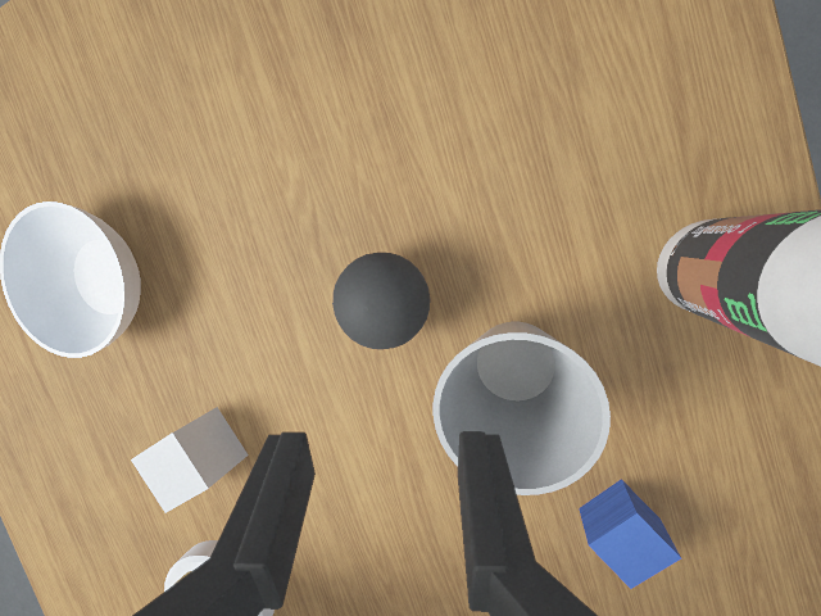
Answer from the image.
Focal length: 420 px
How far ahead, along the approach direction, is the bottle from the gripper fingers? Answer: I'd say 58 mm.
Along the gripper's pointing direction, how far is the fingertip plane from the cup? Answer: Roughly 114 mm.
Am I to the right of the block at (627, 534), meaning I should slide left? Return a boolean. Answer: False
How far apart are the jaw tips and the bowl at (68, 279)? Answer: It measures 342 mm.
Please say distance from gripper finger tip until the block at (190, 460). Answer: roughly 229 mm
